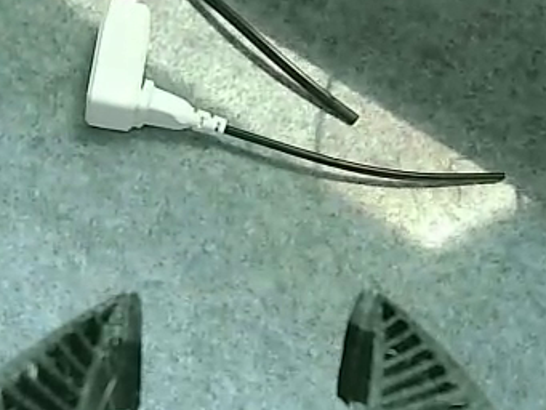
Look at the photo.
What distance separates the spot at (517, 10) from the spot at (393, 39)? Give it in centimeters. 6.6 centimeters
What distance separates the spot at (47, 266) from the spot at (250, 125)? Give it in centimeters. 10.6 centimeters
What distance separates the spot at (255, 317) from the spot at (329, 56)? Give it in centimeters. 12.4 centimeters
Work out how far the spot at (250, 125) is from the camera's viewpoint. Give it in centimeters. 31.7 centimeters
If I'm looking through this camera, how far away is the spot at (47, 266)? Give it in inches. 11.2 inches
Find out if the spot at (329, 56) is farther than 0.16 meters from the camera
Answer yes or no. yes
